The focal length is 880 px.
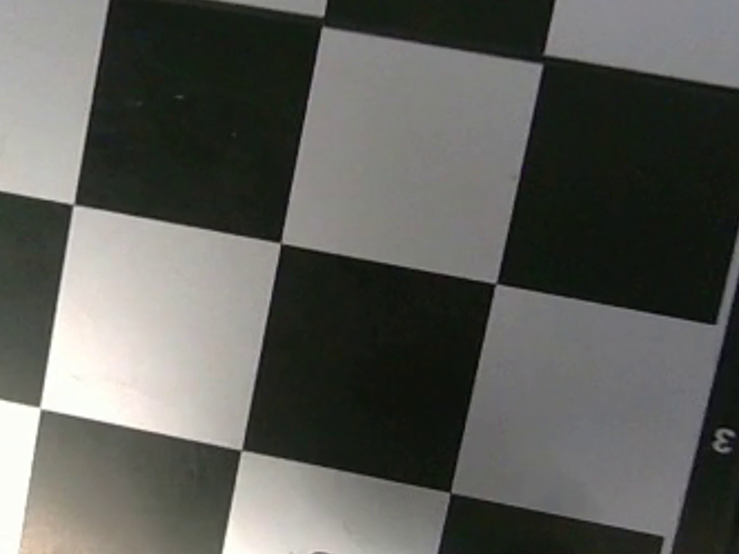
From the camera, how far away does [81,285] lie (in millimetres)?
126

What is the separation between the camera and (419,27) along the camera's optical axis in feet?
0.418

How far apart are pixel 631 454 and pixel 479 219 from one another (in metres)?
0.041

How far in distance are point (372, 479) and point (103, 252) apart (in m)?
0.052

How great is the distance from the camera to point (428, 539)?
131mm

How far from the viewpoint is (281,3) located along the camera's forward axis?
0.126 m

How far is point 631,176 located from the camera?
0.130 meters

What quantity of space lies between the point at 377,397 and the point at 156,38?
62 millimetres

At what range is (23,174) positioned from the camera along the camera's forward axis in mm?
125

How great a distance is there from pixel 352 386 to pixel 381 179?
0.030 meters

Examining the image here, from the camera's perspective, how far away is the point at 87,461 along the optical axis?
128 mm

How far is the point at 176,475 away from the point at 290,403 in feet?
0.067

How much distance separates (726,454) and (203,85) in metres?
0.092

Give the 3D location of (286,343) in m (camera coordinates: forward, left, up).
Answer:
(0.128, 0.013, -0.010)

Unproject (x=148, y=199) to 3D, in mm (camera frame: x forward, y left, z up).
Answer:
(126, 33, 12)

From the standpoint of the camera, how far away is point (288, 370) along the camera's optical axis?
5.07 inches

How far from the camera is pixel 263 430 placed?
0.129m

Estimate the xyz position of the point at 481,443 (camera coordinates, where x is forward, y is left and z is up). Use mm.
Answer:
(131, -16, -25)
